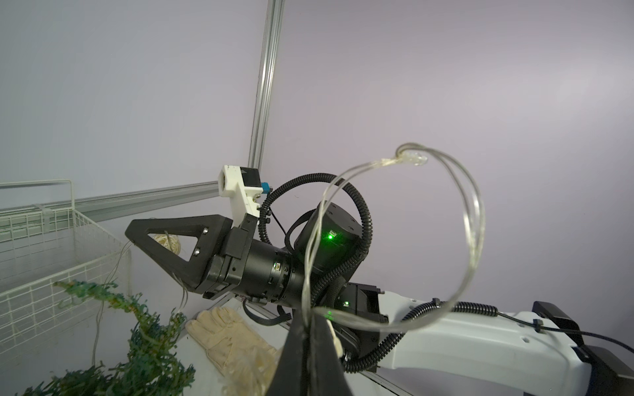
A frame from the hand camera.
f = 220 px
Out of the surface at (199,262) and the surface at (299,120), the one further from the camera is the surface at (299,120).
In camera coordinates, the surface at (513,108) has a depth of 46.2 cm.
The estimated depth of the surface at (221,223) from the camera is 23.2 cm.
The surface at (476,135) sits 49.3 cm from the camera.
The surface at (264,263) appears at a camera distance of 23.1 cm.
